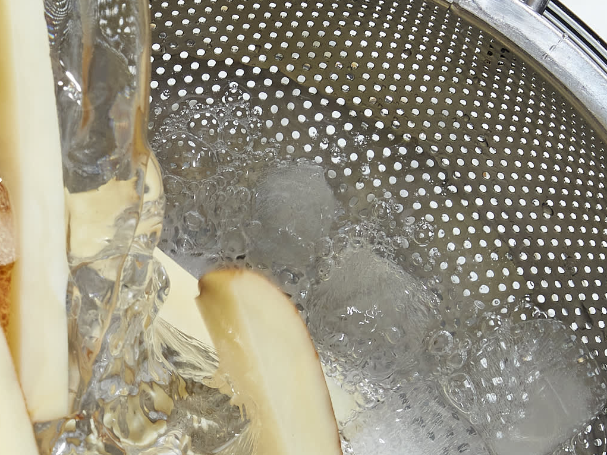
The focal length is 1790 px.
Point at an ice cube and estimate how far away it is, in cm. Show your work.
Pixel: (527, 391)
Edge pixels: (487, 443), (573, 332)
Span in pixels = √((573 - 487)² + (443 - 332)²) = 140 px
Real span ≈ 2.9 cm
Depth = focal length · real span / span in pixels = 1790 · 2.9 / 140 = 37.1 cm
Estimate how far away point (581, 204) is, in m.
0.351
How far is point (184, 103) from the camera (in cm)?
37.9
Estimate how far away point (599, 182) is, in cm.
34.7
